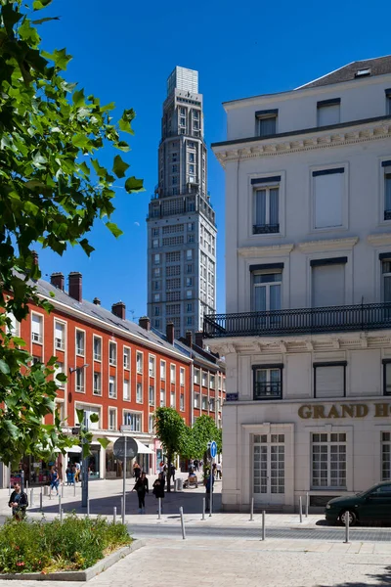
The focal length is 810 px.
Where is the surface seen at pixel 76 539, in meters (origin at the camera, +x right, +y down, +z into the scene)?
(-2.23, 4.61, 15.26)

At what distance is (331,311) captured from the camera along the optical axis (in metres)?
30.5

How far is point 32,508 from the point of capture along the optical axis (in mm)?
34500

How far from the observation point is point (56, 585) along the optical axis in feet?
44.5

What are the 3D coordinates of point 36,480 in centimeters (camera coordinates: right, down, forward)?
(-1043, 1230, 5347)

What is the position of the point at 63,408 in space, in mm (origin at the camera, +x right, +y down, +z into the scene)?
(-8915, 7730, 54781)

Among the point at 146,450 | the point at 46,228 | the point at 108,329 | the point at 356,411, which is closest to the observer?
the point at 46,228

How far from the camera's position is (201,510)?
32250 mm

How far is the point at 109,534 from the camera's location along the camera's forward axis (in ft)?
56.3

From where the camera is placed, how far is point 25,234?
6.34m

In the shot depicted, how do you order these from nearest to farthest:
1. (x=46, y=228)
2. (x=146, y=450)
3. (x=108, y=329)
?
1. (x=46, y=228)
2. (x=146, y=450)
3. (x=108, y=329)

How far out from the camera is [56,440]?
8.51 meters

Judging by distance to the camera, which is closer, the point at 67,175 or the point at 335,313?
the point at 67,175

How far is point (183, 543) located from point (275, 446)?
11693mm

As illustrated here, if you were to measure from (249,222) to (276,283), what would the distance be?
269cm

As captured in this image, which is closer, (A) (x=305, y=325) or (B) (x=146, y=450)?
(A) (x=305, y=325)

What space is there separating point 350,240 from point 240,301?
16.2 feet

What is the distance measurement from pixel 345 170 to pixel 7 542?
21011 millimetres

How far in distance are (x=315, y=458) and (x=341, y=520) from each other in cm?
553

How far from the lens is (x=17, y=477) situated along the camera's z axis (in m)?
49.8

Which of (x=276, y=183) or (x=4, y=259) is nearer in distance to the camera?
(x=4, y=259)

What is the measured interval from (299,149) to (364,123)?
2712mm

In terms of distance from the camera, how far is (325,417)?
3023 centimetres
